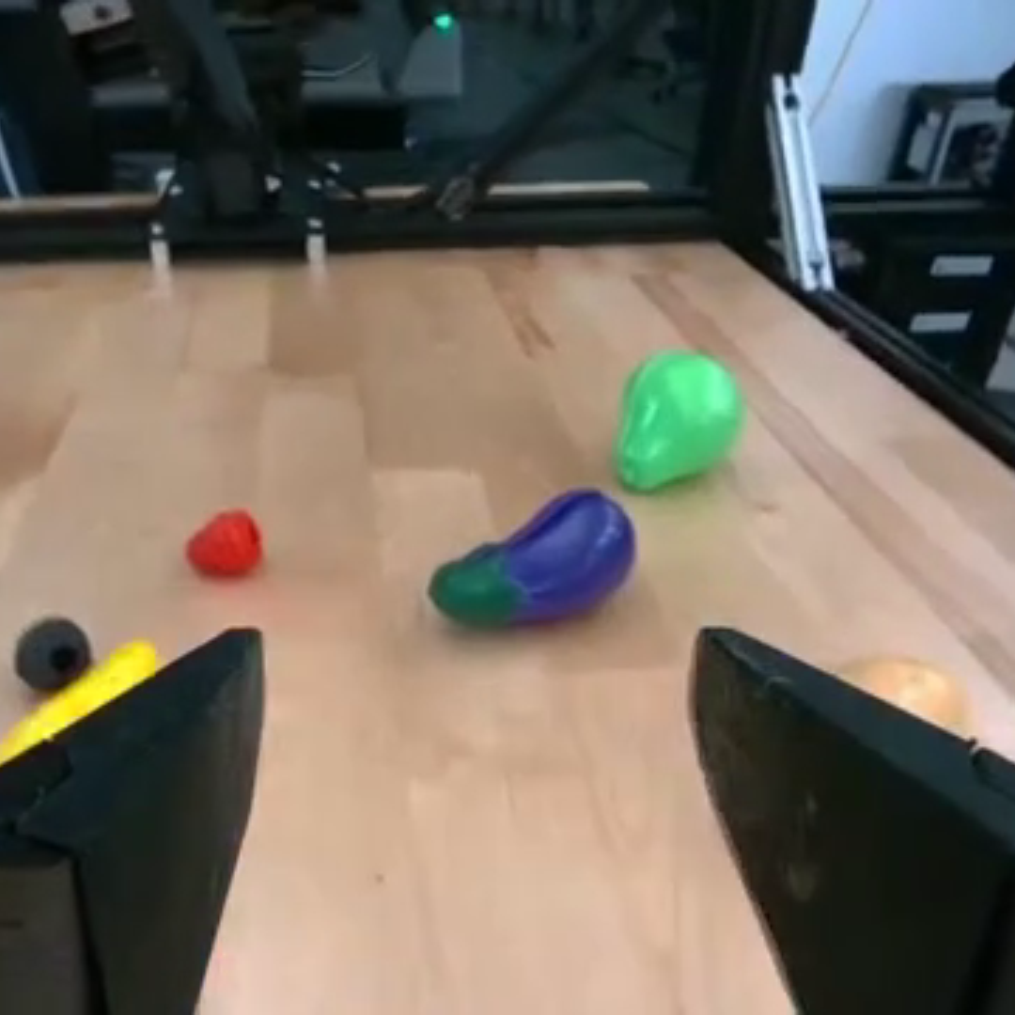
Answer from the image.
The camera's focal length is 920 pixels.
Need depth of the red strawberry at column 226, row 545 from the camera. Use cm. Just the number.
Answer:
32.0
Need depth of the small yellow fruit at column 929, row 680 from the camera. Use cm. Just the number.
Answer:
22.6
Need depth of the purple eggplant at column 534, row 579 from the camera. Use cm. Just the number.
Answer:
28.9
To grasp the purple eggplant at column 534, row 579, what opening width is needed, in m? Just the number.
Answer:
0.031
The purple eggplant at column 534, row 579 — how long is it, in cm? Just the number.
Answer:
6.7
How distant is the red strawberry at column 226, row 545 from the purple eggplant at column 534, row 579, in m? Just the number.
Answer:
0.107
